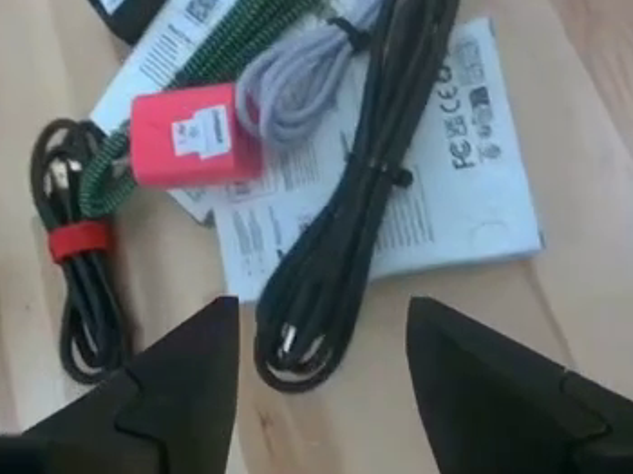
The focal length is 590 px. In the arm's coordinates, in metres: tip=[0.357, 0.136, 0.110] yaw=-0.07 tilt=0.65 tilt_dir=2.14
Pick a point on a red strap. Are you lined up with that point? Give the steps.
Red strap: at (84, 237)
Where the gripper would land, going straight down: (434, 312)
Offset right in the image: about -0.148 m
Offset up in the image: about 0.032 m
Image right, in the arm's axes = (cos(yaw), sin(yaw)) = (cos(-0.07), sin(-0.07)) = (0.998, -0.070)
Image up, in the arm's axes = (-sin(yaw), cos(yaw)) = (0.070, 0.998)
Move = offset right * image right + offset up * image up = -0.148 * (0.998, -0.070) + 0.032 * (0.070, 0.998) = (-0.145, 0.042) m
New position = tip + move = (0.357, 0.136) + (-0.145, 0.042) = (0.212, 0.178) m
Length of the move = sqrt((-0.145)^2 + 0.042^2) = 0.151 m
Lined up (within 0.02 m)? 0.151 >= 0.02, so no
